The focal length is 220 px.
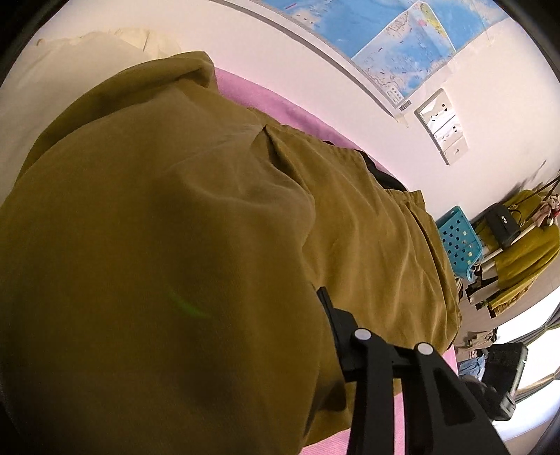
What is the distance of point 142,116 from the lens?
0.081m

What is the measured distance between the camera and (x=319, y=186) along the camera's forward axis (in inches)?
6.13

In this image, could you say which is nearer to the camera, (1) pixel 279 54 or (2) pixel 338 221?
(2) pixel 338 221

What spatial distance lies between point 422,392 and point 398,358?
0.84 inches

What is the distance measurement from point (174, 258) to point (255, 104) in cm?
23.2

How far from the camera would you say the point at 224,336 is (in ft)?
0.199

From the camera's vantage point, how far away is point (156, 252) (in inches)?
2.63

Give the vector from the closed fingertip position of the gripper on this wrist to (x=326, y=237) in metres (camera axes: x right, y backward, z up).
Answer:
(0.031, -0.012, 0.036)

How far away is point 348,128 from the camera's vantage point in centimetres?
30.1

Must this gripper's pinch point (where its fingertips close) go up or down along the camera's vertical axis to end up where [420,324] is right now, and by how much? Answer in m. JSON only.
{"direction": "down", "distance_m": 0.050}

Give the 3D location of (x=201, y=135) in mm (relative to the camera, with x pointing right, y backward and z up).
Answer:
(-42, -101, 56)

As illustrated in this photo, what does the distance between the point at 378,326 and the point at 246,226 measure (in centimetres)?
12.3

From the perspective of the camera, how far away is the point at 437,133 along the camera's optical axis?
30.5cm

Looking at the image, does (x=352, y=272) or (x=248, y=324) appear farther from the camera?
(x=352, y=272)

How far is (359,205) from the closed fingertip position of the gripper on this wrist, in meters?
0.105

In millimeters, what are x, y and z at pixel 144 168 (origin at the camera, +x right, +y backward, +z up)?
(-59, -76, 31)

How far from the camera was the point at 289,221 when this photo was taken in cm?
9.9

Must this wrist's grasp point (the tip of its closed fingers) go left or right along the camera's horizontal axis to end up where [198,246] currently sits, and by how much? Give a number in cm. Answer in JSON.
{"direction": "left", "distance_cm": 2.8}

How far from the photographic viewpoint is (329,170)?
16.8 centimetres

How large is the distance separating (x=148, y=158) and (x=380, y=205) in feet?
0.664

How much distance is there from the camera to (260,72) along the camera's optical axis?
20.4 cm

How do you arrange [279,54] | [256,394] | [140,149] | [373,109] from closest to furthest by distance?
[256,394], [140,149], [279,54], [373,109]

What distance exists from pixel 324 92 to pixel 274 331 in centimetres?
29.5

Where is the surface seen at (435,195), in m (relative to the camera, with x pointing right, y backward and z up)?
(0.462, -0.512, 0.131)

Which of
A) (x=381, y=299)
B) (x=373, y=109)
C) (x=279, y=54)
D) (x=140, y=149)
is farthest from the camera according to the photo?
(x=373, y=109)

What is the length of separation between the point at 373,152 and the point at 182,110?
35.4cm

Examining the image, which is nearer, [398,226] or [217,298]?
[217,298]
